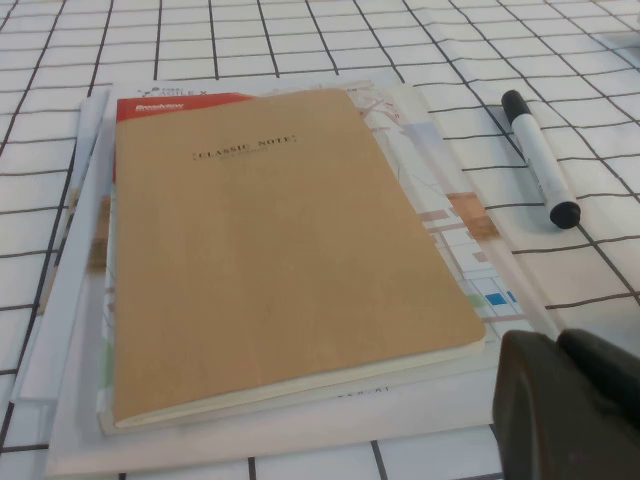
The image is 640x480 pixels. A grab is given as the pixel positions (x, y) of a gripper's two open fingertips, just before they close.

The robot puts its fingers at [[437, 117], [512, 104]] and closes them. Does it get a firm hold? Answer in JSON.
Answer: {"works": false, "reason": "finger_hits_object"}

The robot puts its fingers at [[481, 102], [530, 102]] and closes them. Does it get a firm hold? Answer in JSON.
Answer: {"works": false, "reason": "off_balance"}

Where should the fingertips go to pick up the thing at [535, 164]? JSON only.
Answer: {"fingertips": [[504, 155], [560, 155]]}

